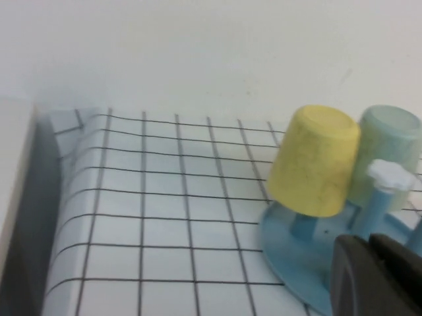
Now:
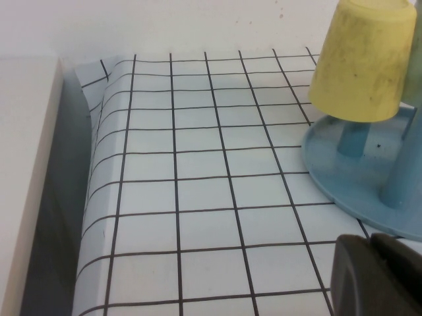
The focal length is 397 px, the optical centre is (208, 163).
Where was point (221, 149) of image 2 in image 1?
[186, 218]
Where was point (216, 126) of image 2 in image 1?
[183, 194]
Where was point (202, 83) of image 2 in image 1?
[172, 147]
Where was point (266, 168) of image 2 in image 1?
[225, 243]
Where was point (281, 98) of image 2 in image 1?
[244, 172]
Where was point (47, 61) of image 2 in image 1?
[23, 105]
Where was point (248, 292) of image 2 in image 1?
out of view
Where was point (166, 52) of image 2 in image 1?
[140, 111]
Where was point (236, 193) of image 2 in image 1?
[196, 267]
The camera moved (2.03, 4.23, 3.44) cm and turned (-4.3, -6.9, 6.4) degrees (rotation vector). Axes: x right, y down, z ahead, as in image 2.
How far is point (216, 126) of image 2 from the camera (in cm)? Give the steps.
Same point in image 1: (183, 194)
Lens distortion: small
Without the rotation = (183, 194) rotated by (4.3, 6.9, -6.4) degrees = (233, 164)
Shift in y = 164 - 126 = 38 px
Pixels from centre = 164 - 163 = 1 px
Depth = (focal length * move down - pixels from centre * move ahead) / shift = (397 * 4.23 - 1 * 3.44) / 38 = (1679.31 - 3.44) / 38 = 1675.87 / 38 = 44.1 cm
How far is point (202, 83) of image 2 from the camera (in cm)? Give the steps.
Same point in image 1: (172, 147)
Lens distortion: small
Without the rotation = (172, 147) rotated by (4.3, 6.9, -6.4) degrees = (217, 119)
Shift in y = 119 - 83 = 36 px
Pixels from centre = 119 - 163 = -44 px
Depth = (focal length * move down - pixels from centre * move ahead) / shift = (397 * 4.23 - (-44) * 3.44) / 36 = (1679.31 - (-151.36)) / 36 = 1830.67 / 36 = 50.9 cm
